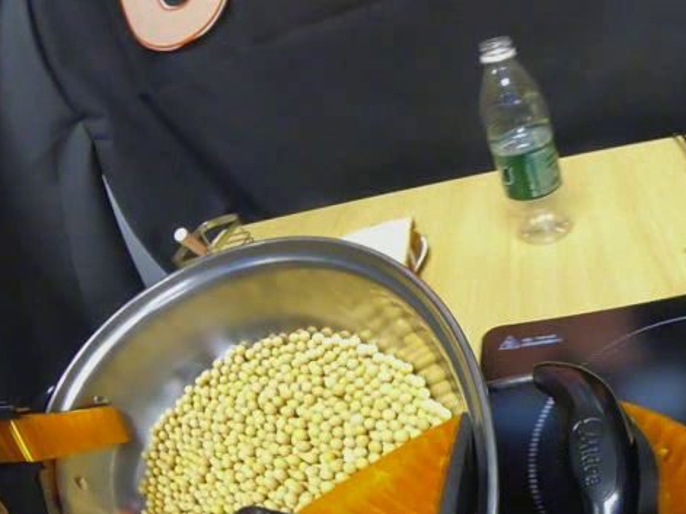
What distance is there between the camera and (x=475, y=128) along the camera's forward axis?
2.118ft

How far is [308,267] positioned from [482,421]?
0.484 feet

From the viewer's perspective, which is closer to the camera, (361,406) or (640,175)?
(361,406)

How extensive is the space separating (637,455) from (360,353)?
0.577 ft

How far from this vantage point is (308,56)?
0.656 metres

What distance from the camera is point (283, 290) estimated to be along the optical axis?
276 mm

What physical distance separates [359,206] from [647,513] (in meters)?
0.694

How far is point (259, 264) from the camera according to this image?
27.4 cm

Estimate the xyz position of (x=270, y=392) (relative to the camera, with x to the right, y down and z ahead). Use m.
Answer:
(-0.048, 0.087, 0.259)

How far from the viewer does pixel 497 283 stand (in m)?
0.431

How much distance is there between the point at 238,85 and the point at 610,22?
596 mm

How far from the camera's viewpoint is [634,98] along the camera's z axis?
1.700 ft

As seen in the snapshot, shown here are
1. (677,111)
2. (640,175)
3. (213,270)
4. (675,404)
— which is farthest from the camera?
(677,111)

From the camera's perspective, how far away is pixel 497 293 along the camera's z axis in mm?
417

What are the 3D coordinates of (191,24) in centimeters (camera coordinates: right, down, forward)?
(-30.5, -41.7, 67.9)

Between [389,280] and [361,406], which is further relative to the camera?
[361,406]

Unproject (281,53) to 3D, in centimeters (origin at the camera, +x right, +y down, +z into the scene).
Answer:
(-12.2, -34.6, 66.7)

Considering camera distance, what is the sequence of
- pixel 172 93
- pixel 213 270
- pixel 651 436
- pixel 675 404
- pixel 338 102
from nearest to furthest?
pixel 651 436 → pixel 675 404 → pixel 213 270 → pixel 338 102 → pixel 172 93

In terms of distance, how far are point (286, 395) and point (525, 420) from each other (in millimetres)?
131

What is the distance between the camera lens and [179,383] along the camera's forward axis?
29.5 centimetres

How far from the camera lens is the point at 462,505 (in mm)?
92

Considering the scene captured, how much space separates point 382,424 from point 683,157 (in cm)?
49.7

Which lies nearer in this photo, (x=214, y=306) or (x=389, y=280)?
(x=389, y=280)
